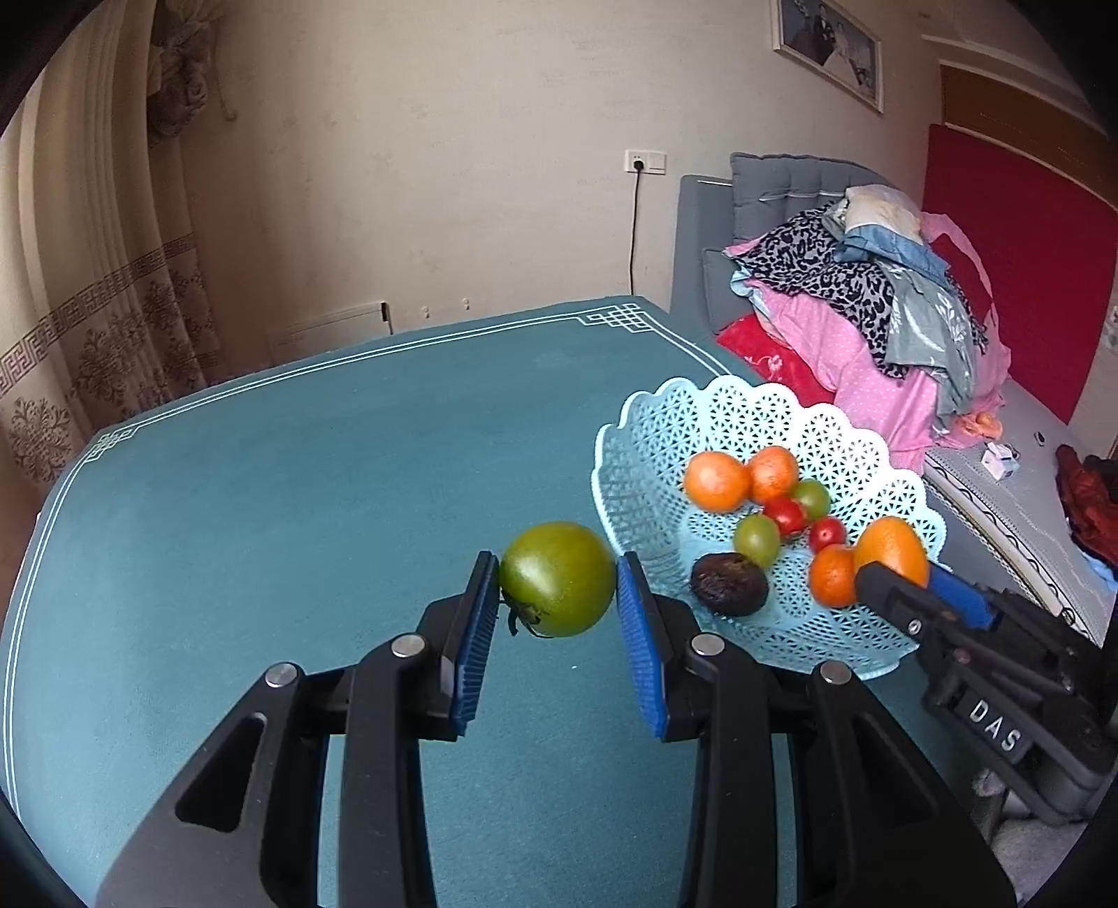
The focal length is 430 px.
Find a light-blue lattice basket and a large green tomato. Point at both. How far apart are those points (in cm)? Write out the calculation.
Light-blue lattice basket: pixel (699, 413), depth ≈ 28.2 cm
Large green tomato: pixel (557, 589), depth ≈ 11.2 cm
Offset across the image ≈ 11.9 cm
Depth offset = 28.2 - 11.2 = 17.0 cm
Straight-line distance = √(offset across the image² + depth offset²) = √(11.9² + 17.0²) = 20.8 cm
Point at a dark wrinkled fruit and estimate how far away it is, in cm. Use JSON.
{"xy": [729, 584], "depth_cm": 18.7}
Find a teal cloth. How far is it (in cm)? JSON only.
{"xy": [280, 489], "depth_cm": 27.1}
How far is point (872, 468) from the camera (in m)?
0.237
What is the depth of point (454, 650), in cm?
8.0
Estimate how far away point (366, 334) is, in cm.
131.0
